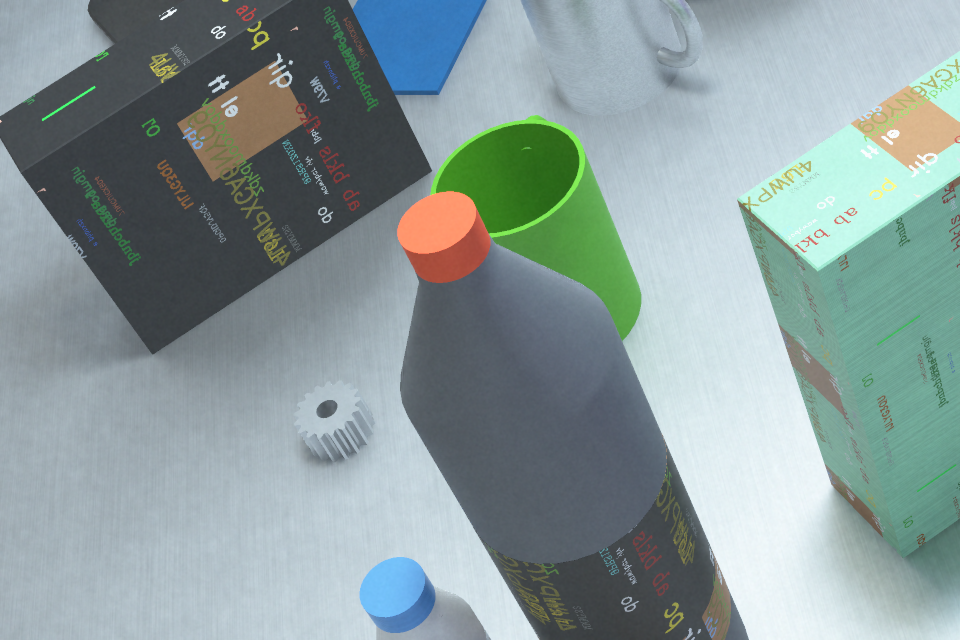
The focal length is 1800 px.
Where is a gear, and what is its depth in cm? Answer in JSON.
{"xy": [334, 421], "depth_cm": 100.5}
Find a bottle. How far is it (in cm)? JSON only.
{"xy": [551, 441], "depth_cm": 67.2}
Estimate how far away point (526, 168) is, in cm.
100.3
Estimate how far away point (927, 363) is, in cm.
77.6
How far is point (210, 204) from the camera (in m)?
1.08
